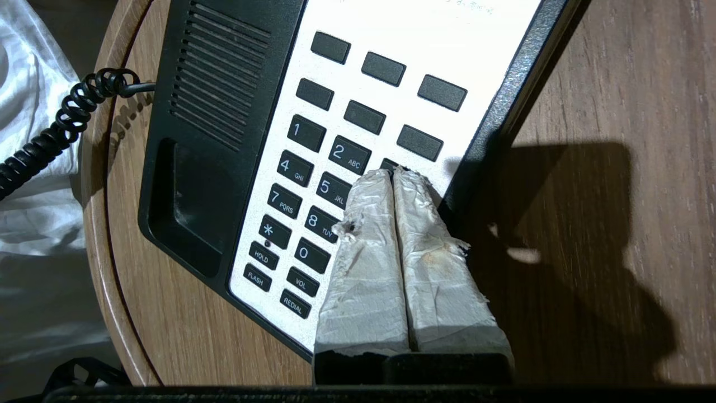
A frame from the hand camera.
**Question:** how far is it the keys at (331, 188) to the surface at (133, 143)
Reply in plain English.
**Answer:** Looks like 17 cm.

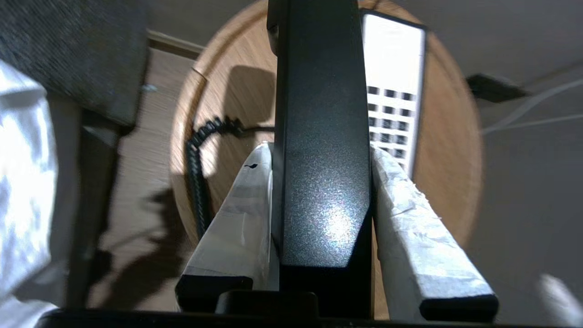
**Question:** how far is it the keys at (389, 123) to the phone handset at (319, 137)
Reply in plain English.
**Answer:** Looks like 24 cm.

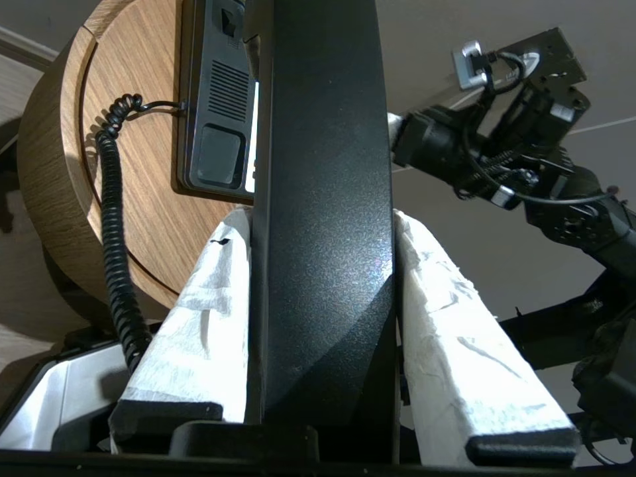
**Question:** how far is it the surface at (140, 245) to the phone handset at (322, 218)
Reply in plain English.
**Answer:** Looks like 35 cm.

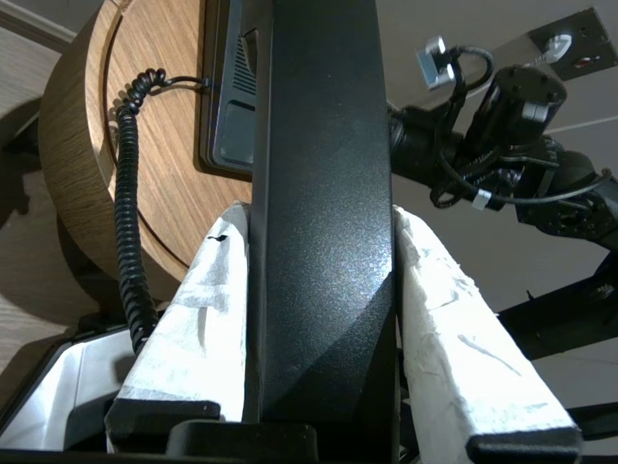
**Question:** how far is it the wall socket at (576, 49) to the surface at (525, 264)
Reply in plain English.
**Answer:** Looks like 41 cm.

